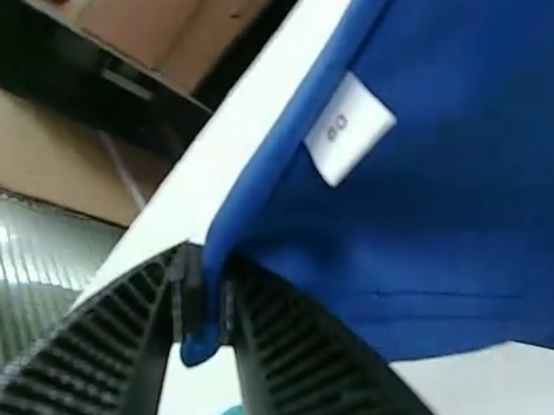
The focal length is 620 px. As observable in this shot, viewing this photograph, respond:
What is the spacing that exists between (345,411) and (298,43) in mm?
512

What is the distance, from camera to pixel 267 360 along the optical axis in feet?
0.317

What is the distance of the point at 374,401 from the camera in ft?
0.289

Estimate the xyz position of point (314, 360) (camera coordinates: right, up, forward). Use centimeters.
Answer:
(0.5, -2.3, 9.6)

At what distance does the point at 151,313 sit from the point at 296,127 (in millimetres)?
42

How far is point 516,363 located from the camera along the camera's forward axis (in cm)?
35.3

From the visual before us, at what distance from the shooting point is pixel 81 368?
9.1 cm

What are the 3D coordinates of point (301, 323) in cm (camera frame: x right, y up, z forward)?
(0.4, -1.9, 10.4)

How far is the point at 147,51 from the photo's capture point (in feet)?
5.261

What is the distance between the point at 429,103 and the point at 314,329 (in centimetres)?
5.3

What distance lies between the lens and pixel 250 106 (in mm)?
579

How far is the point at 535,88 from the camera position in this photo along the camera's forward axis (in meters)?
0.140

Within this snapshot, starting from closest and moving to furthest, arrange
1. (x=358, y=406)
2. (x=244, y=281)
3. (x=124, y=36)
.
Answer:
1. (x=358, y=406)
2. (x=244, y=281)
3. (x=124, y=36)

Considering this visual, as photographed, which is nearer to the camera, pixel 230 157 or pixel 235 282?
pixel 235 282

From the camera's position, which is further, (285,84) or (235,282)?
(285,84)

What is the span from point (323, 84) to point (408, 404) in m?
0.054

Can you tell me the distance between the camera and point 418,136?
0.130 metres
